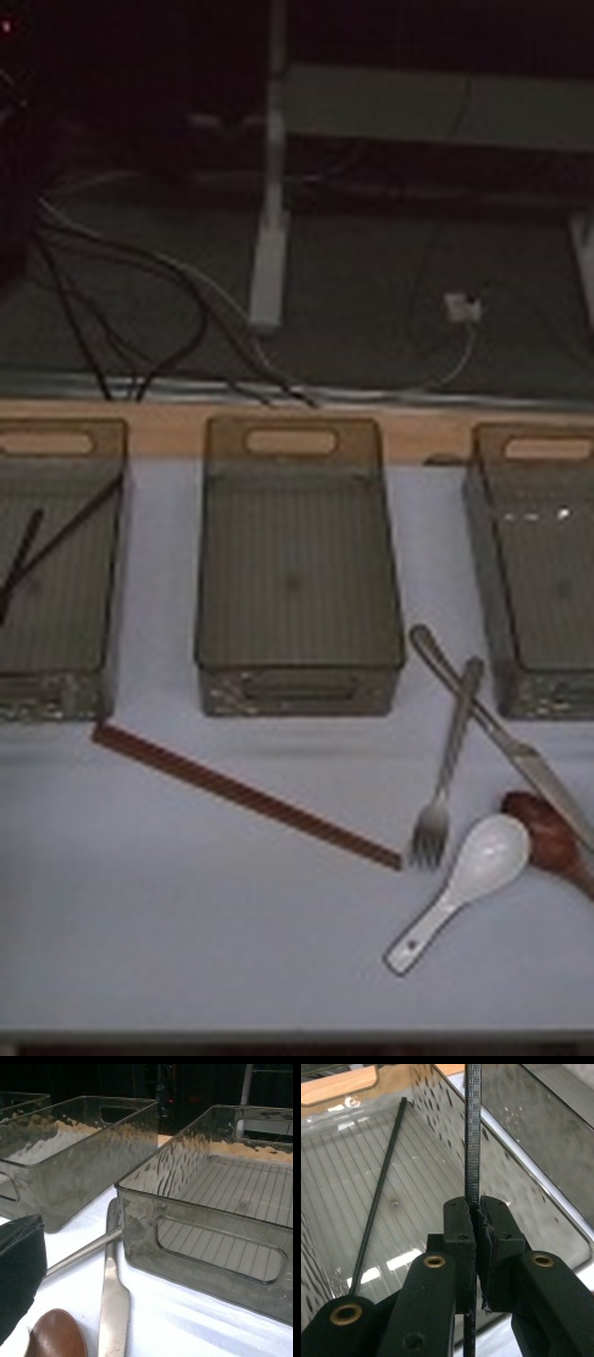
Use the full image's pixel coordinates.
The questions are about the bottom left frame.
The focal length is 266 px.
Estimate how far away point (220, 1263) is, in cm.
22.4
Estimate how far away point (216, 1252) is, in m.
0.24
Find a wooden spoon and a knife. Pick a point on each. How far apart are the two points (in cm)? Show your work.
Wooden spoon: pixel (55, 1337), depth ≈ 16.0 cm
Knife: pixel (114, 1302), depth ≈ 19.4 cm
Gap across the image ≈ 3.3 cm
Depth gap = 19.4 − 16.0 = 3.4 cm
Straight-line distance = √(gap across the image² + depth gap²) = √(3.3² + 3.4²) = 4.7 cm
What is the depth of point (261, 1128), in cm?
158.4
